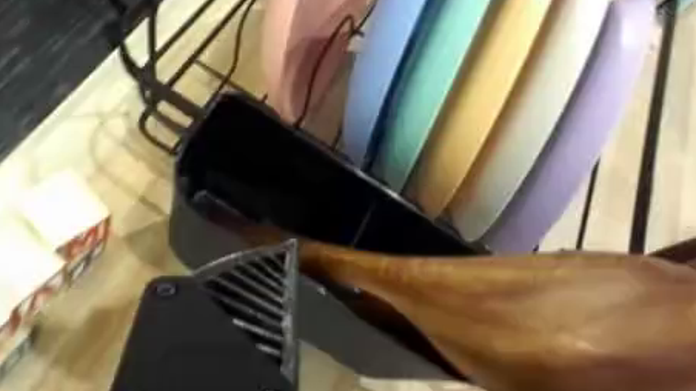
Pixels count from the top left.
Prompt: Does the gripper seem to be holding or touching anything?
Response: The ribbed finger appears to be against a glossy brown, wooden-looking object, though it isn't clear whether it is gripping it.

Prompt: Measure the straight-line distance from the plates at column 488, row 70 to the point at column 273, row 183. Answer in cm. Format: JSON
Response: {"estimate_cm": 11.6}

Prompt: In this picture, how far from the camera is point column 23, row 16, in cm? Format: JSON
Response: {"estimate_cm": 124.9}

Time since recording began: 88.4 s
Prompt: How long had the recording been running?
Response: The recording had been running for 88.4 seconds.

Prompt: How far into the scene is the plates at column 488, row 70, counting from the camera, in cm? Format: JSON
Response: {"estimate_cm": 27.4}

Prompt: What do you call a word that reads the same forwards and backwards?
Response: A palindrome

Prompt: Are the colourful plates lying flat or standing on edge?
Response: Standing on edge

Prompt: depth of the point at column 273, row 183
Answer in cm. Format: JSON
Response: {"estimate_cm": 27.2}

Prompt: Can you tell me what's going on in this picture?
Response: A black ribbed gripper finger and a brown, wooden-looking object are in front of a black container and a rack of pastel-coloured plates on a light wooden surface.

